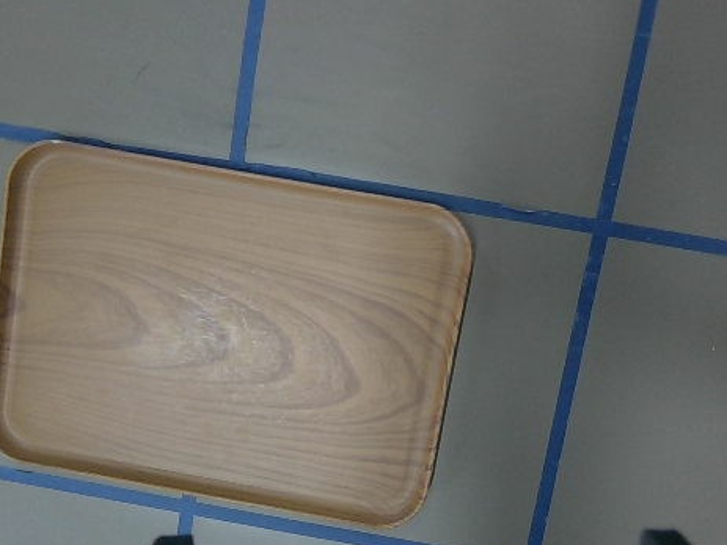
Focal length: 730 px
**Question:** Please determine how far apart the spot at pixel x=170, y=46 and the spot at pixel x=8, y=365 are. (Unit: centimetres) Answer in JSON.
**Answer:** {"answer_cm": 24.4}

**Question:** Tell me the distance from the camera to the spot at pixel x=21, y=420. (Unit: centimetres) Answer in JSON.
**Answer:** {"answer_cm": 50.4}

**Question:** How far back from the lens is the spot at pixel x=8, y=365, in centimetres? Answer in JSON.
**Answer:** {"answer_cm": 49.9}

**Question:** Let me know the depth of the spot at pixel x=85, y=5. (Unit: centimetres) Answer in JSON.
**Answer:** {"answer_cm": 47.3}

**Question:** Estimate the real-world distance between the spot at pixel x=437, y=186 and the spot at pixel x=101, y=395. (Unit: centimetres) Answer in JSON.
**Answer:** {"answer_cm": 27.0}

